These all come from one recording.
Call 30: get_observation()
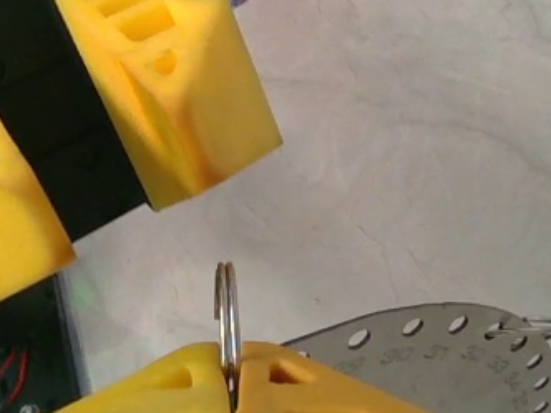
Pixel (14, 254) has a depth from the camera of 3.7 inches.
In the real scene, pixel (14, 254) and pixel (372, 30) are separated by 21.9 inches, point to point.
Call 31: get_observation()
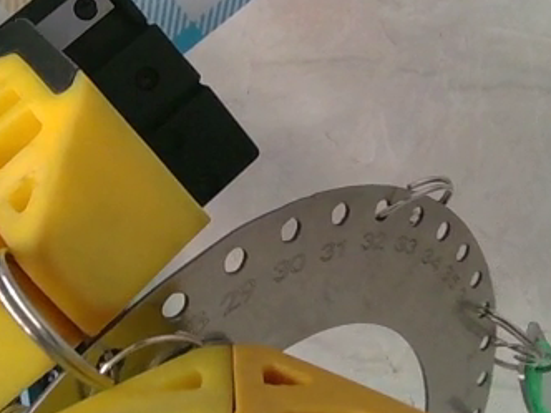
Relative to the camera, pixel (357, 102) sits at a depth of 21.2 inches.
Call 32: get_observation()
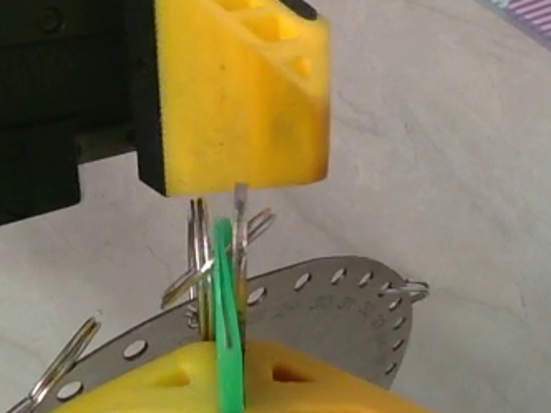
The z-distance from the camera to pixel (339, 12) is 28.7 inches.
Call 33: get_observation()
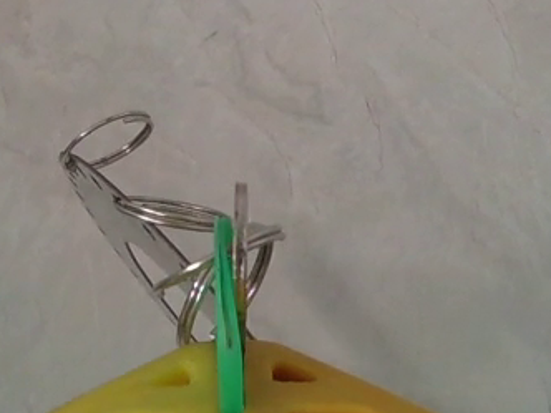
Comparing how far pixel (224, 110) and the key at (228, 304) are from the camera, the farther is pixel (224, 110).
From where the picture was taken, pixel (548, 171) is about 14.7 inches away.
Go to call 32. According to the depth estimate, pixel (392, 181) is 22.2 inches from the camera.
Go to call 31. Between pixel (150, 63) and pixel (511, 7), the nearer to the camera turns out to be pixel (150, 63).
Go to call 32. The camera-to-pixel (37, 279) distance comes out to 19.0 inches.
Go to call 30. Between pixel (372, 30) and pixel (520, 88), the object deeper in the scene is pixel (372, 30).
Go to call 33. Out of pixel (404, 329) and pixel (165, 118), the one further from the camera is pixel (165, 118).
